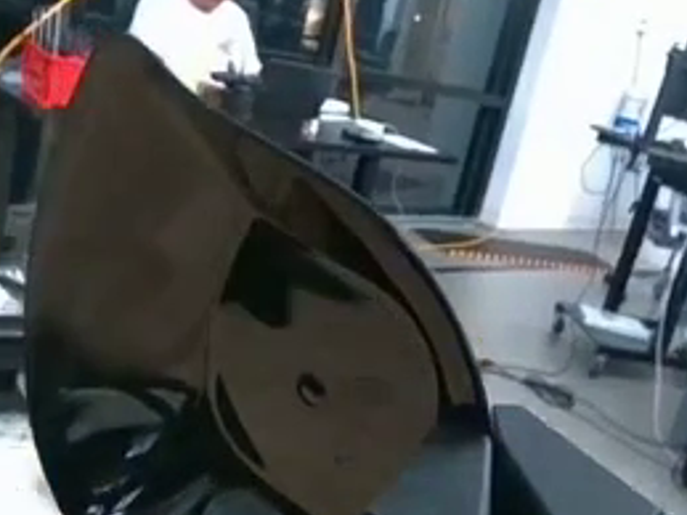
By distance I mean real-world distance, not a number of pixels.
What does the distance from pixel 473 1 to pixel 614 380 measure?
263.1 centimetres

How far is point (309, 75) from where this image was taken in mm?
2886

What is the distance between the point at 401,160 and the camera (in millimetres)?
3047

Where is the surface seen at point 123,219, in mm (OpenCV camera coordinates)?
(-32, -6, 130)

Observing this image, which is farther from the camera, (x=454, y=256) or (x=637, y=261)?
(x=454, y=256)

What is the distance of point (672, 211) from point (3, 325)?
391.6cm

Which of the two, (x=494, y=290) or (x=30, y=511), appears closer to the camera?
(x=30, y=511)

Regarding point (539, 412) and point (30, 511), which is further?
point (539, 412)

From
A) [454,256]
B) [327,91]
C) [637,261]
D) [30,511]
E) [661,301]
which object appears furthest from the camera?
[454,256]

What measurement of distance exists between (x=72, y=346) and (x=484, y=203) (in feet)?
18.040

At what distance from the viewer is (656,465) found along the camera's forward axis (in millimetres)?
2838

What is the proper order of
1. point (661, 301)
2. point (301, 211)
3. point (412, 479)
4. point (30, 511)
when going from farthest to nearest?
1. point (661, 301)
2. point (30, 511)
3. point (301, 211)
4. point (412, 479)

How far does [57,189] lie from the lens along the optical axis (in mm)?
135

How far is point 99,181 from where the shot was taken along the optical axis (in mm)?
131

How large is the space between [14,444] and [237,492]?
0.291 metres

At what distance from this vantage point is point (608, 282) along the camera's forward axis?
399.6cm

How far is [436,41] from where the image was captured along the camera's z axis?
503.5 cm

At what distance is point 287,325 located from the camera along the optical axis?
0.118m

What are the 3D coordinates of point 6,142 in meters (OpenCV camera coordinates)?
(-0.929, -0.319, 2.483)

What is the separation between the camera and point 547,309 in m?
4.232

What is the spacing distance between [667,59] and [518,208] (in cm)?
216.6

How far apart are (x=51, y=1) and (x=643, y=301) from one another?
9.518 feet

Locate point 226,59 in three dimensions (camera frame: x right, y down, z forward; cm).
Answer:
(-40.6, -70.0, 312.5)
